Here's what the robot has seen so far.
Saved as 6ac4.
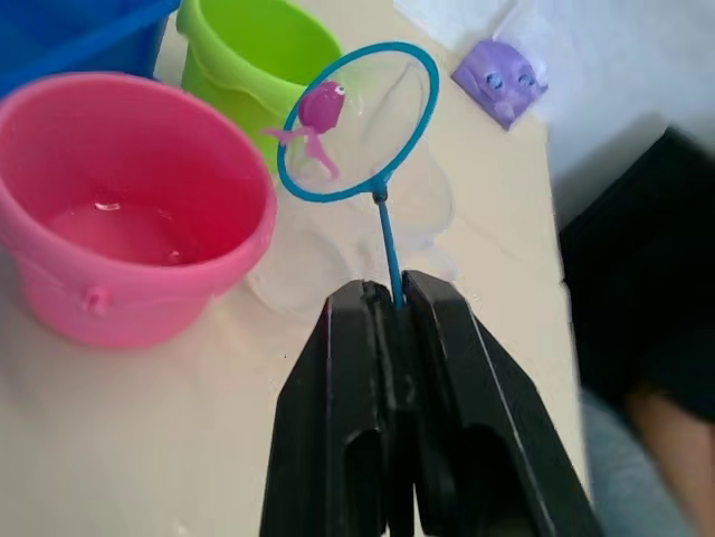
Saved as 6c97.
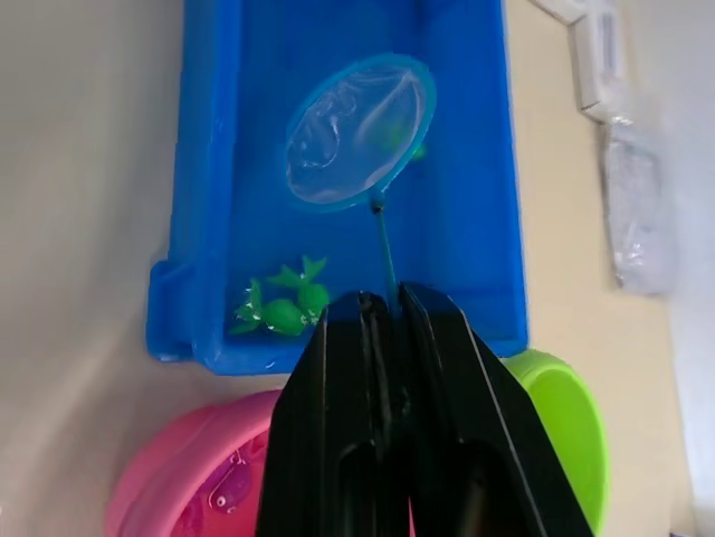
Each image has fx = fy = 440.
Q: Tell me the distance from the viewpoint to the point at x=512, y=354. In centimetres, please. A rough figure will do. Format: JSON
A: {"answer_cm": 28}
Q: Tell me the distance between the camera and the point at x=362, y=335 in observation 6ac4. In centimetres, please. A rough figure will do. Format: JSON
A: {"answer_cm": 7}
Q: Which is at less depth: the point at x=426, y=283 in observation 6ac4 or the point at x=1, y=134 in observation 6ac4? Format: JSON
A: {"answer": "point at x=426, y=283 in observation 6ac4"}
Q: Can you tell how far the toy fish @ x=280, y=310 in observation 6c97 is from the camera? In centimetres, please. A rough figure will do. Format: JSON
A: {"answer_cm": 24}
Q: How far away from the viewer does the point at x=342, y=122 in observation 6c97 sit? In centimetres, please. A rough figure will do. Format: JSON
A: {"answer_cm": 19}
